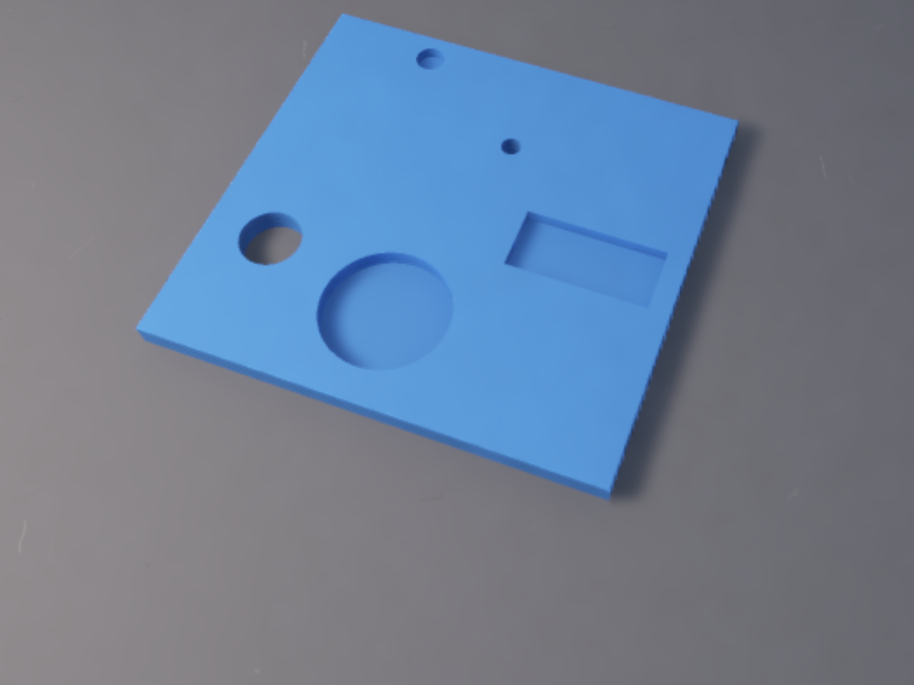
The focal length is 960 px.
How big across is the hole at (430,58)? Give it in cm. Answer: 1 cm
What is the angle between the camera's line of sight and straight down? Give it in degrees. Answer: 29°
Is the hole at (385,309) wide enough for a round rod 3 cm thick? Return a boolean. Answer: True
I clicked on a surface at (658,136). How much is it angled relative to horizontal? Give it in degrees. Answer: 0°
